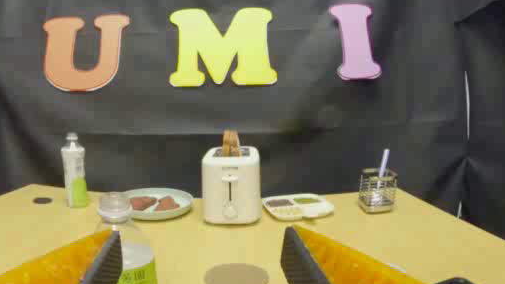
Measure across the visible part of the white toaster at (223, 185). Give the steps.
Physical size: about 11.7 cm
Opposite edges: (202, 186), (259, 184)
Apparent size = sqrt((259 - 202)^2 + (186 - 184)^2) = 57 px
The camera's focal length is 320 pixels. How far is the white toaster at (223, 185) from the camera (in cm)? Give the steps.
Distance = focal length * physical size / apparent size = 320 * 11.7 / 57 = 65.7 cm
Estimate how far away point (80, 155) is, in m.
0.713
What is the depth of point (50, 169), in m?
0.929
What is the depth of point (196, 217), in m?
0.695
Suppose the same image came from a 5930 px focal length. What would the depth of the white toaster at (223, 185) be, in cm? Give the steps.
Distance = focal length * physical size / apparent size = 5930 * 11.7 / 57 = 1217.2 cm
